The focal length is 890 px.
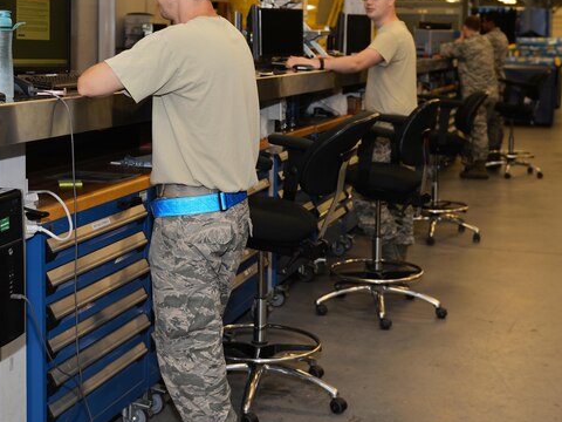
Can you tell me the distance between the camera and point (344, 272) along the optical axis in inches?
189

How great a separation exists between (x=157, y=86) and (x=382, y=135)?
7.22 feet

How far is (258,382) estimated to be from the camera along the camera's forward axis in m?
3.20

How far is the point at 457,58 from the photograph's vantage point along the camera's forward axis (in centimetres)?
818

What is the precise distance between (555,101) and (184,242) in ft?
42.0

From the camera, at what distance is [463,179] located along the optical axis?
27.8 ft

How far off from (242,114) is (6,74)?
643 millimetres

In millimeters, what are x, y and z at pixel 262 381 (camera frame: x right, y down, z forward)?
(-67, 653, 3470)

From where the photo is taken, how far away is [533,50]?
49.3ft

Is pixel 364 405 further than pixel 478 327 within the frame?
No

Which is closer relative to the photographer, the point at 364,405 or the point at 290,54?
the point at 364,405

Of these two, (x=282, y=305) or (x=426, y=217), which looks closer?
(x=282, y=305)

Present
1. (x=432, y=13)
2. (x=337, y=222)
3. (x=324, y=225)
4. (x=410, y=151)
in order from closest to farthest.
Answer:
(x=324, y=225) < (x=410, y=151) < (x=337, y=222) < (x=432, y=13)

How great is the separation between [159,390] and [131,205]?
28.0 inches

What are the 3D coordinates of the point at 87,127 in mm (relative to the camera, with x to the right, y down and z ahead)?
(-557, -243, 2606)

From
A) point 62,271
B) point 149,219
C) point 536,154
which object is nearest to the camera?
point 62,271

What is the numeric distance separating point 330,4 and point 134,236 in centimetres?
1203

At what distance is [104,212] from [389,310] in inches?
80.6

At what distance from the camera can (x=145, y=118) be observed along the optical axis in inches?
117

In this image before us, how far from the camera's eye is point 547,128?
12940 millimetres

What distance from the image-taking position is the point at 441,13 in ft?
44.4

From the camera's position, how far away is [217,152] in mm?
2512

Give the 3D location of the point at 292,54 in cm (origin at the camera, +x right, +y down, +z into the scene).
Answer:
(6, -89, 502)
